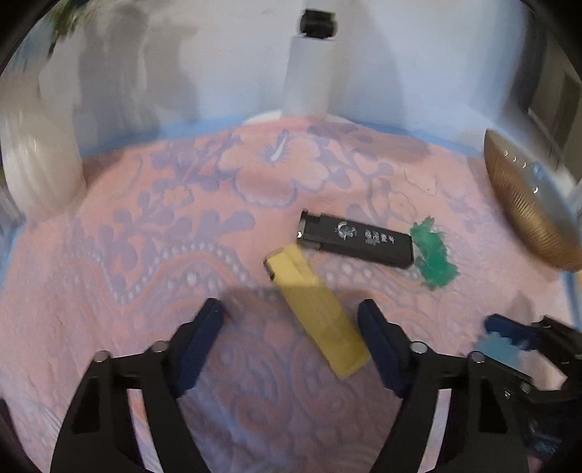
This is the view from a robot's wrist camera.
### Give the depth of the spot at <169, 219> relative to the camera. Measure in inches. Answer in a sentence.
From the viewpoint of this photo, the spot at <169, 219> is 5.7 inches away.

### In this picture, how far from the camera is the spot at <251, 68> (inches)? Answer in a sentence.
From the viewpoint of this photo, the spot at <251, 68> is 8.4 inches away.

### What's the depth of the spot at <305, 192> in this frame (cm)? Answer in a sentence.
From the lens, the spot at <305, 192> is about 15.5 centimetres away.

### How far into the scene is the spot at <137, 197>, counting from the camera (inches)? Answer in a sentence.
Measured from the camera, the spot at <137, 197> is 6.0 inches away.

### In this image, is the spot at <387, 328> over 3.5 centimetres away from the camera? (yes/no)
yes

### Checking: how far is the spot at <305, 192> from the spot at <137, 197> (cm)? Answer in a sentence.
The spot at <137, 197> lies at a distance from the spot at <305, 192> of about 13.8 centimetres.

